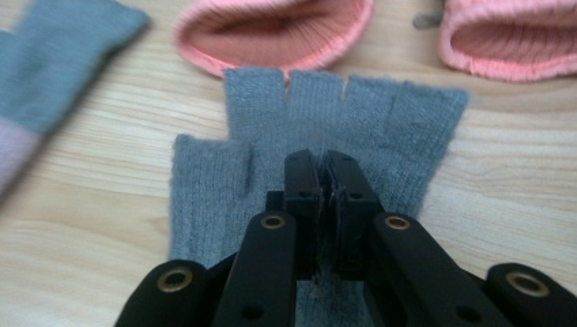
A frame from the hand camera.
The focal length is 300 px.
> How far are the point at (369, 199) and the point at (547, 273) from each other (cm)?
11.0 cm.
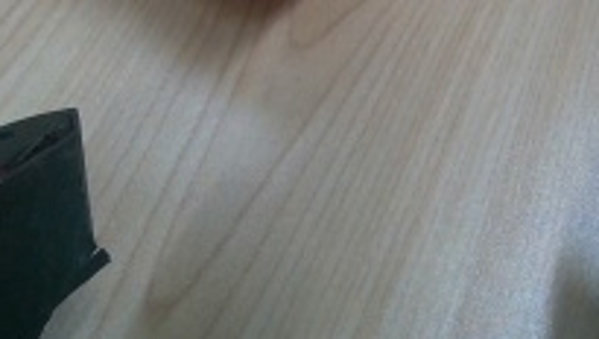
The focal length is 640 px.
> How far are the point at (94, 170) and the point at (182, 62) from each other (cm)?
2.9 cm.
